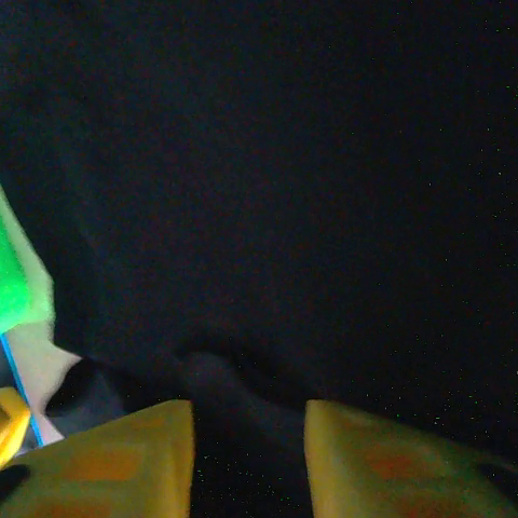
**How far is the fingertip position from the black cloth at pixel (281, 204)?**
57 millimeters.

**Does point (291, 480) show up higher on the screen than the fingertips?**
No.

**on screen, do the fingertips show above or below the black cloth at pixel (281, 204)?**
Below.

